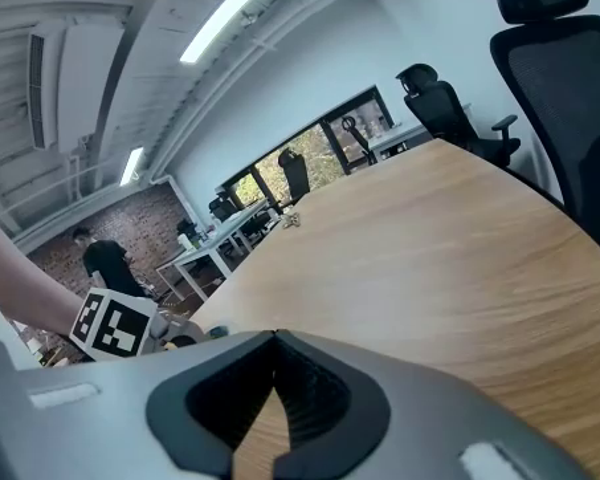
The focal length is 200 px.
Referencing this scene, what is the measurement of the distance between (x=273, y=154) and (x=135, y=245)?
11.091 ft

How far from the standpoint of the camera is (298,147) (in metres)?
3.00

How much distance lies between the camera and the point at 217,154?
3.44 metres

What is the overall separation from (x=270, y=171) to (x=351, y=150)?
1435 mm

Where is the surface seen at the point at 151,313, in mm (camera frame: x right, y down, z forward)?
(-187, 97, 209)

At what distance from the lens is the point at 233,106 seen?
9.209ft

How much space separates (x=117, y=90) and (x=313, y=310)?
2.64m

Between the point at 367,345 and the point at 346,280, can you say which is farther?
the point at 346,280

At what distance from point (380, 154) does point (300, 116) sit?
5.030 feet

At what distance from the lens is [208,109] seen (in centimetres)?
242.1

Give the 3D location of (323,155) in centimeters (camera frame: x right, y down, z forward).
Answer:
(38.5, -129.3, 295.9)

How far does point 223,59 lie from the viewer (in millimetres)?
2026

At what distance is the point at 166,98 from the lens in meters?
2.23

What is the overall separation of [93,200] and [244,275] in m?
4.30

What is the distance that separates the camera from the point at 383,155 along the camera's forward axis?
5.826 feet

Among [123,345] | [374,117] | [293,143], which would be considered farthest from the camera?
[293,143]

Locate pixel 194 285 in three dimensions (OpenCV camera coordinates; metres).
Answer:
(-1.169, 0.521, 2.019)

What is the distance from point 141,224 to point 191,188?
1415mm

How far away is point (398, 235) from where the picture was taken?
1.233ft

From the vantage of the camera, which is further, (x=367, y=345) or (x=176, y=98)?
(x=176, y=98)

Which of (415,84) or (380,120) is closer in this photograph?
(415,84)

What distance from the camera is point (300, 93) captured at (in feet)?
7.96

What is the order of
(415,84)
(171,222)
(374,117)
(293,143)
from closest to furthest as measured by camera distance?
(415,84), (374,117), (293,143), (171,222)
